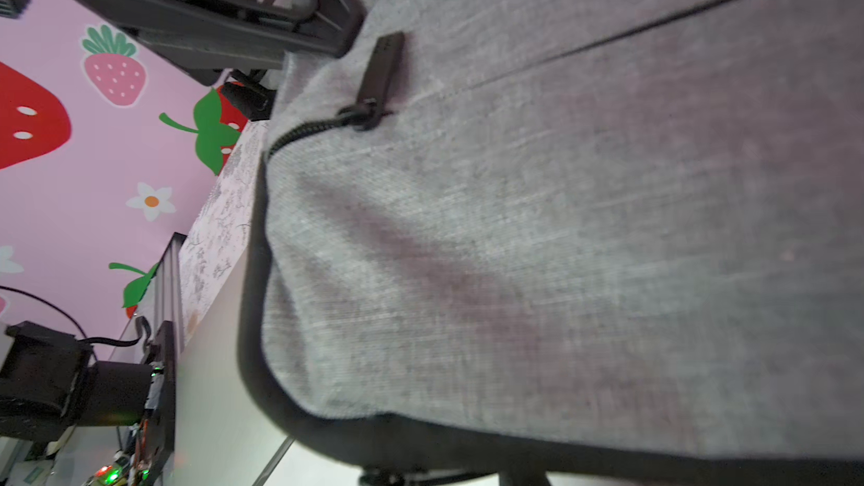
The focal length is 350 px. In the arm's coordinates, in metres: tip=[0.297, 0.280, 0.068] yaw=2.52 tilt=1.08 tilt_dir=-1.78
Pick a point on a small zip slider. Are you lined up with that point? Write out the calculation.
Small zip slider: pixel (386, 485)
Spot straight below the gripper: (455, 450)
Gap right in the picture ≈ 0.006 m (as if seen from straight overhead; perspective puts the point's pixel left of the landing spot)
Gap up in the picture ≈ -0.005 m
Picture right, in the arm's axes = (cos(yaw), sin(yaw)) = (cos(2.52), sin(2.52)) = (-0.813, 0.582)
Picture up, in the arm's axes = (-sin(yaw), cos(yaw)) = (-0.582, -0.813)
Move = gap right * picture right + gap up * picture up = 0.006 * (-0.813, 0.582) + (-0.005) * (-0.582, -0.813) = (-0.002, 0.008) m
Goal = tip + move = (0.297, 0.280) + (-0.002, 0.008) = (0.295, 0.288) m
Length of the move = sqrt((-0.002)^2 + 0.008^2) = 0.008 m
Lined up (within 0.02 m)? 0.008 < 0.02, so yes
